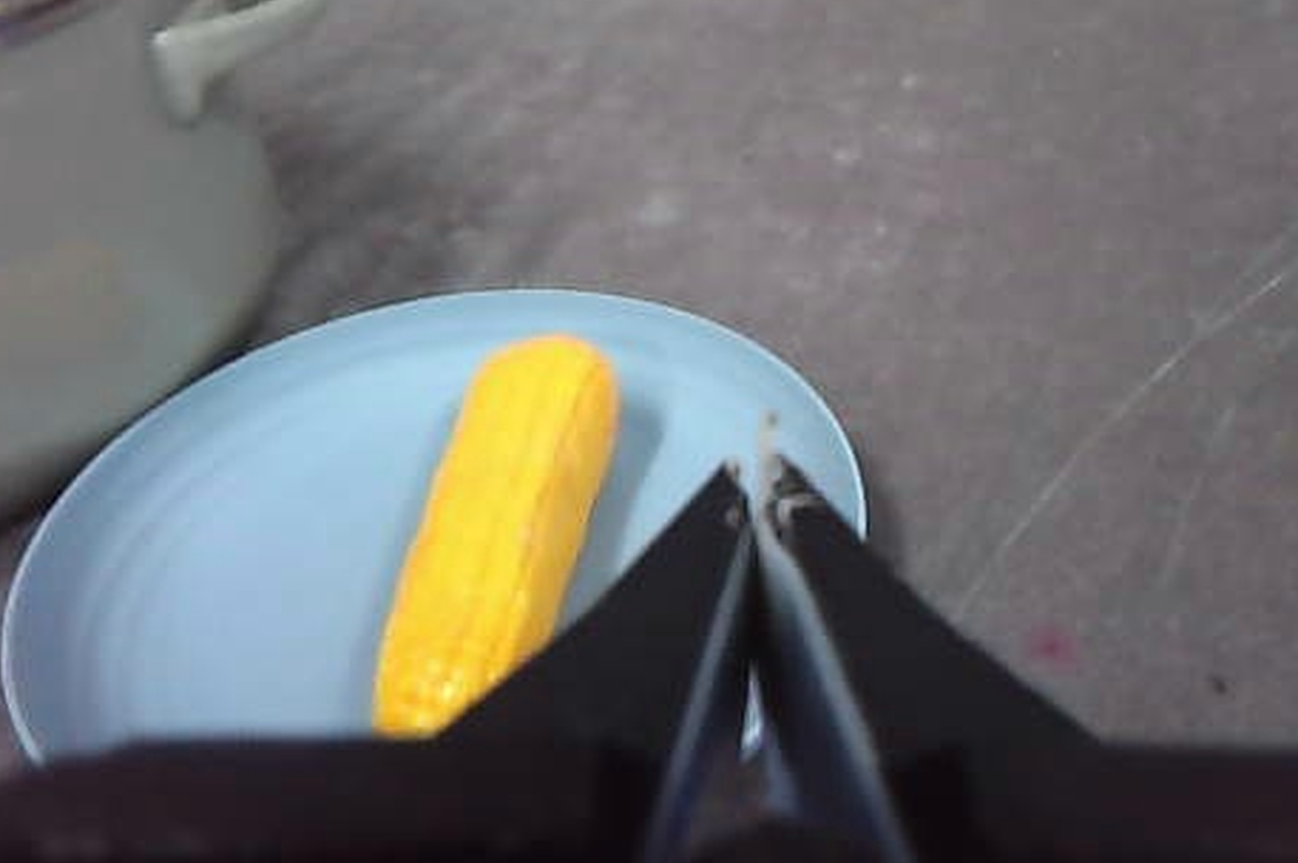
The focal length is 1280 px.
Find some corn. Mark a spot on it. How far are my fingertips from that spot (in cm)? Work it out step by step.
Where the fingertips would meet: pixel (757, 492), depth ≈ 13.4 cm
Corn: pixel (524, 464), depth ≈ 30.7 cm
Forward = object depth − fingertip depth = 30.7 − 13.4 = 17.3 cm
Right of the fingertips ≈ -5.6 cm
Down from the fingertips ≈ 2.7 cm
Straight-line distance = √(forward² + right² + down²) = √(17.3² + (-5.6)² + 2.7²) = 18.4 cm
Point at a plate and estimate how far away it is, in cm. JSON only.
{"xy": [203, 589], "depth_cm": 31.9}
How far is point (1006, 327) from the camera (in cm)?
42.4
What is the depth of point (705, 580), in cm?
10.1
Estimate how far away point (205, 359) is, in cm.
36.7
